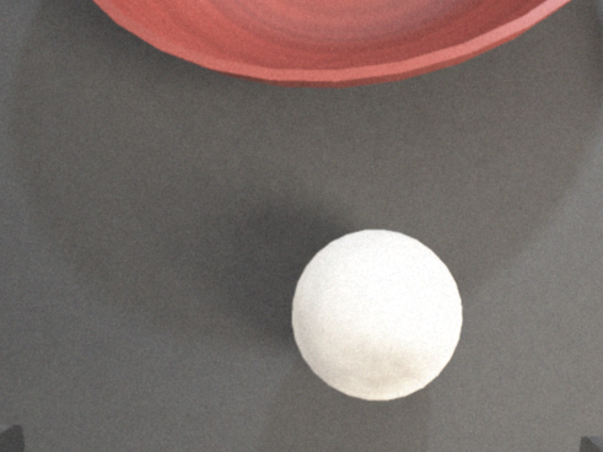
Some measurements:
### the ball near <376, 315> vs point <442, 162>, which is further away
point <442, 162>

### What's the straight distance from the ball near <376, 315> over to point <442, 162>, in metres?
0.068

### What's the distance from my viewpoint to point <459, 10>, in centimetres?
16.9

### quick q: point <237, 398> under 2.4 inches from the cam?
nope

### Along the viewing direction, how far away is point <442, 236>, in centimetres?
15.4

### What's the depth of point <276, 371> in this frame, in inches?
5.9

